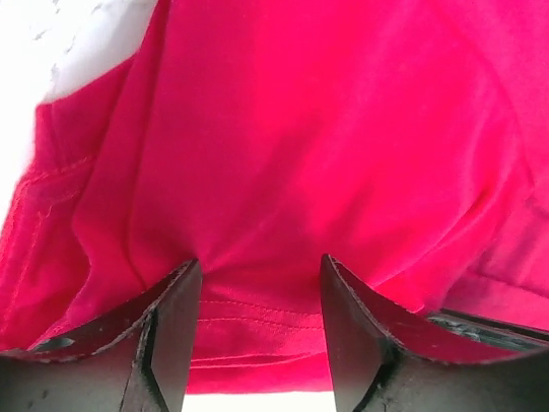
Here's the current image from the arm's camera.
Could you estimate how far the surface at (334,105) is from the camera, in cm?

14.3 cm.

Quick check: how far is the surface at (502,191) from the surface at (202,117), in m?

0.156 m.

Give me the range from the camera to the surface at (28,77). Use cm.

10.9 cm.

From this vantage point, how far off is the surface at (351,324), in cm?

9.8 cm.

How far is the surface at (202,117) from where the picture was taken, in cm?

12.8 cm.

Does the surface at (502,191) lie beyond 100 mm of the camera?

Yes.

